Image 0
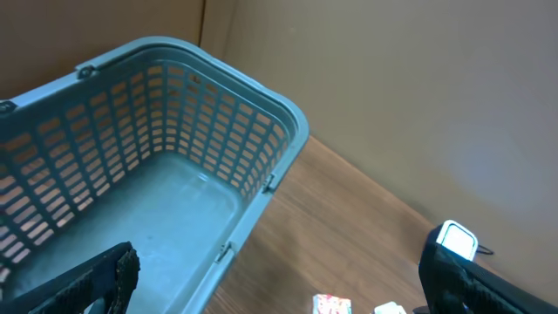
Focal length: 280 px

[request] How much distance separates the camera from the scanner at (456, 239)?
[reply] 67 cm
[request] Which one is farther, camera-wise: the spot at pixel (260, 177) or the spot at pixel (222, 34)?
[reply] the spot at pixel (222, 34)
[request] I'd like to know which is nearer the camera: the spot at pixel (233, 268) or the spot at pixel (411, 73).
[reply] the spot at pixel (233, 268)
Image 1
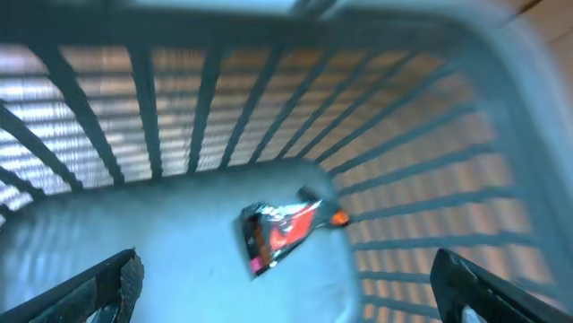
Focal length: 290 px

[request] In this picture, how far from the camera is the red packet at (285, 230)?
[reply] 35 cm
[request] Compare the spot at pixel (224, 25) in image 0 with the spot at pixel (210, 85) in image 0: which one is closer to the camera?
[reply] the spot at pixel (210, 85) in image 0
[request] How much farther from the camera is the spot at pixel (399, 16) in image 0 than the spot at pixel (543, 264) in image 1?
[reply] 39 cm
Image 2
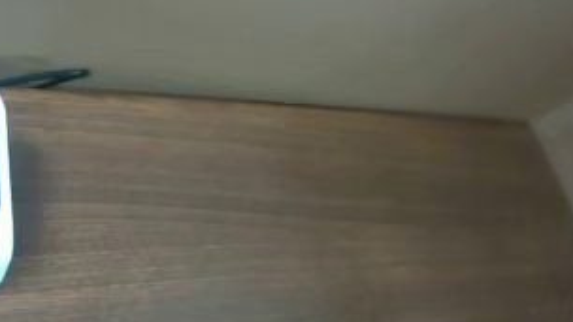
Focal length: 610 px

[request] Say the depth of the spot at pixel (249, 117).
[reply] 59 cm
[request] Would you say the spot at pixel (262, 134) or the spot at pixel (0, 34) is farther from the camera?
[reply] the spot at pixel (262, 134)
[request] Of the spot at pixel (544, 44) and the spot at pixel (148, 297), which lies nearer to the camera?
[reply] the spot at pixel (148, 297)
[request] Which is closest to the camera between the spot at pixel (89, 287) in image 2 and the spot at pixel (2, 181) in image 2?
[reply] the spot at pixel (2, 181) in image 2
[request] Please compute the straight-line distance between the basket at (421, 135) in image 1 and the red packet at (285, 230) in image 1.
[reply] 19 cm
